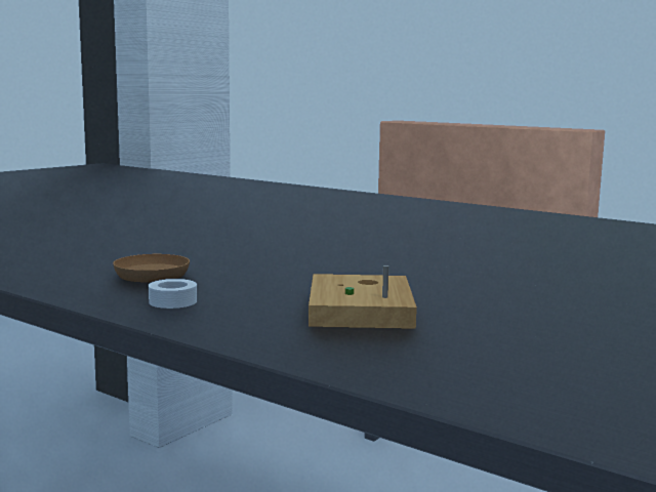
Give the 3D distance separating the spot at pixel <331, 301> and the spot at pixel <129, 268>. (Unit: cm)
33 cm.
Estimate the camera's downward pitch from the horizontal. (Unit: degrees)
11°.
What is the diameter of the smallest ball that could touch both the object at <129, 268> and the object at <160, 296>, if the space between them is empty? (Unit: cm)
6 cm.
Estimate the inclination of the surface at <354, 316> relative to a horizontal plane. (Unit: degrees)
90°.
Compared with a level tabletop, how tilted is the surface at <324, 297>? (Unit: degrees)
0°.
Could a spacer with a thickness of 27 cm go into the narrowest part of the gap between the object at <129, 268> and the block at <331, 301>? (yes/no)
No.
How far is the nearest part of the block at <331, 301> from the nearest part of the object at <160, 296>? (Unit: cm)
12 cm.
